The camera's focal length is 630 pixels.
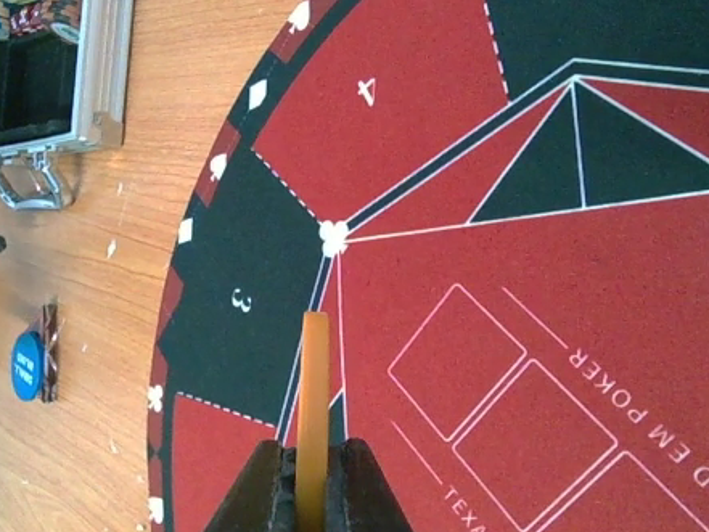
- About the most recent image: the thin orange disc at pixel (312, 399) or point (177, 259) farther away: point (177, 259)
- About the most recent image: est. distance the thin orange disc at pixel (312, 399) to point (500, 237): 141 millimeters
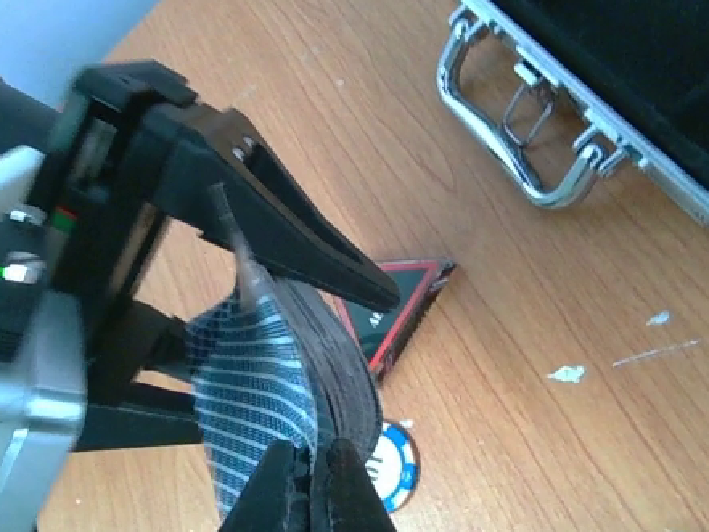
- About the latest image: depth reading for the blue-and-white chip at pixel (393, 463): 272 millimeters
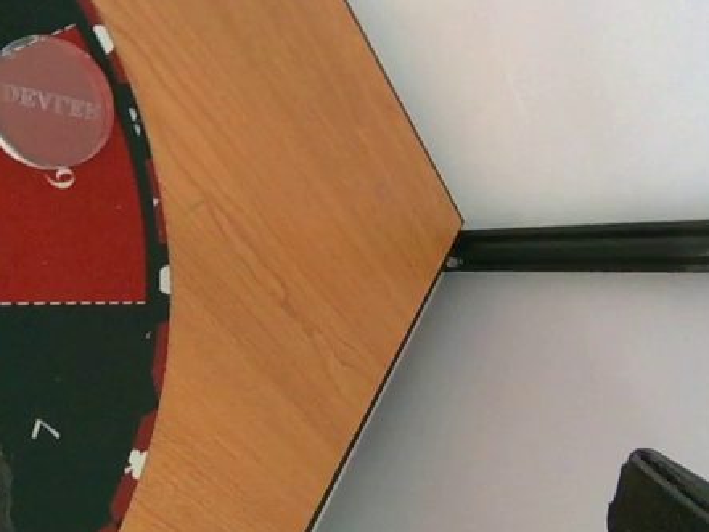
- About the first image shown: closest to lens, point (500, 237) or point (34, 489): point (500, 237)
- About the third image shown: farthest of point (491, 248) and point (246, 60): point (491, 248)
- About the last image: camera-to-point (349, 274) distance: 454 millimeters
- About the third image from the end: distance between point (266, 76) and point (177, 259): 110 millimeters
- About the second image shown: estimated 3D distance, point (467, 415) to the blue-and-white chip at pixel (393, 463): 38 millimeters
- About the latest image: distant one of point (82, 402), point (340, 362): point (340, 362)
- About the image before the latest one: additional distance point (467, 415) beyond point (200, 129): 118 millimeters
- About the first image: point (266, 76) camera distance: 298 millimeters
